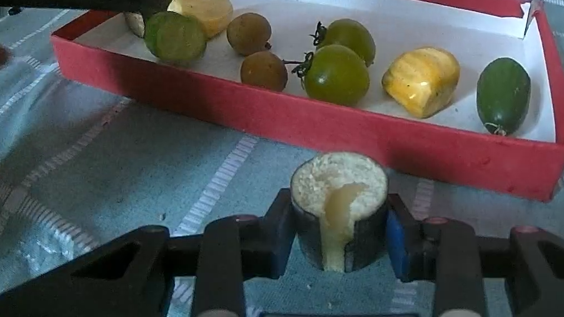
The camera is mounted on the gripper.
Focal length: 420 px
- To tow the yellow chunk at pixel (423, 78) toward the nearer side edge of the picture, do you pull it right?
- Yes.
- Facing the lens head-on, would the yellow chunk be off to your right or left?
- Left.
